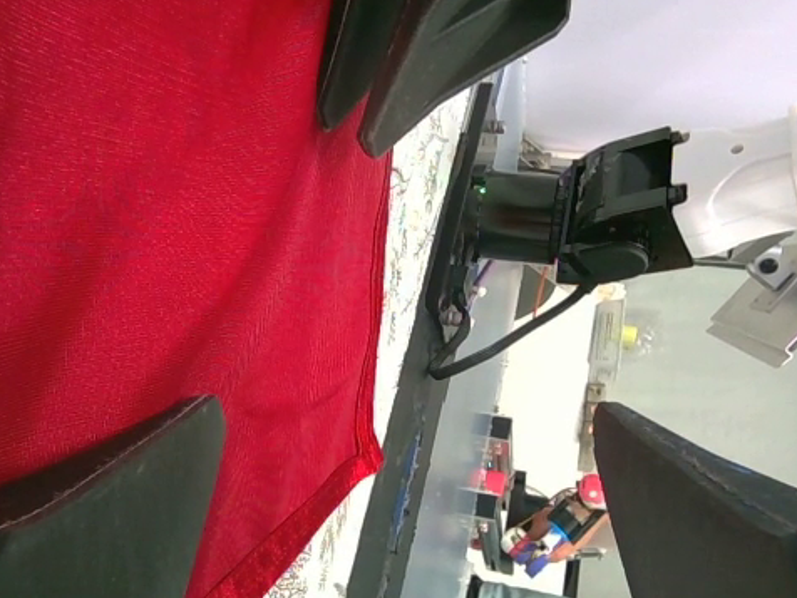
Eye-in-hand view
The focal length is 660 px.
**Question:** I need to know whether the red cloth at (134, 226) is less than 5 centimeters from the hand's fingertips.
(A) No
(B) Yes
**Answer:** A

